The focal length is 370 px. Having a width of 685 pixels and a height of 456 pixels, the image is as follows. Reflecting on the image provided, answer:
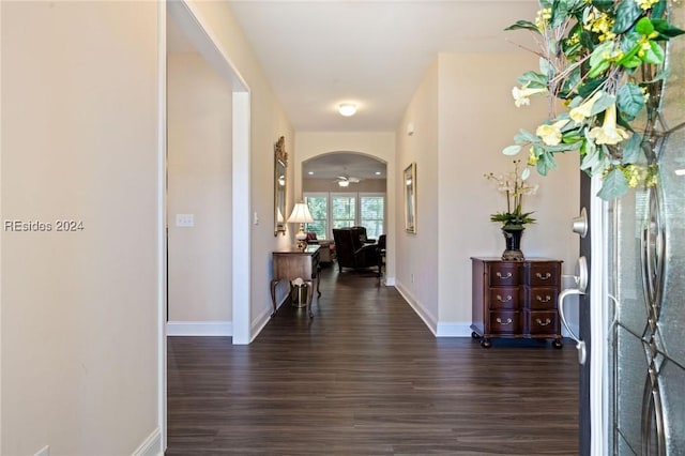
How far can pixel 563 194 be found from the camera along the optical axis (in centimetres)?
367

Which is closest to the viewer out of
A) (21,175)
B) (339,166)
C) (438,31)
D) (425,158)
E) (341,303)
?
(21,175)

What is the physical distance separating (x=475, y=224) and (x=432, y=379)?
1667 millimetres

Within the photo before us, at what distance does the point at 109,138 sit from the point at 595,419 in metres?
1.78

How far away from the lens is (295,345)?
337 centimetres

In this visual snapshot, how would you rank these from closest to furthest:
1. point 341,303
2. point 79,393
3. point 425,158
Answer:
point 79,393 < point 425,158 < point 341,303

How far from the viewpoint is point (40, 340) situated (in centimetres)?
110

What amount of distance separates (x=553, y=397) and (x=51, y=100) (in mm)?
2908

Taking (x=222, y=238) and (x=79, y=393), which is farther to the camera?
(x=222, y=238)

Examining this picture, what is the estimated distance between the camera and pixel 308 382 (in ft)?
8.45

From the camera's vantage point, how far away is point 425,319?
4.13 m

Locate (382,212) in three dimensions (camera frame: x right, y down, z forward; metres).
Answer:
(1.34, -0.52, 12.47)

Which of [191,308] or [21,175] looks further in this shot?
[191,308]

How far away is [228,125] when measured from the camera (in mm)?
3600

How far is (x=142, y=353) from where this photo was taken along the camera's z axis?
163cm

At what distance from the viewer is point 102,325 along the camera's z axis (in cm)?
136

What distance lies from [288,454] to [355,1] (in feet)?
9.87

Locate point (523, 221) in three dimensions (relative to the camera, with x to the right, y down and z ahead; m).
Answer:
(1.62, -0.06, 3.35)

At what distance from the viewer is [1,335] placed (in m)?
0.98

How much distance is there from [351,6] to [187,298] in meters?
2.96

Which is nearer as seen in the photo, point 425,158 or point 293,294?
point 425,158

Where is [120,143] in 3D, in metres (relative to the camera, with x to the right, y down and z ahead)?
(-0.87, -0.33, 1.46)

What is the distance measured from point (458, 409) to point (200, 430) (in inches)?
57.3
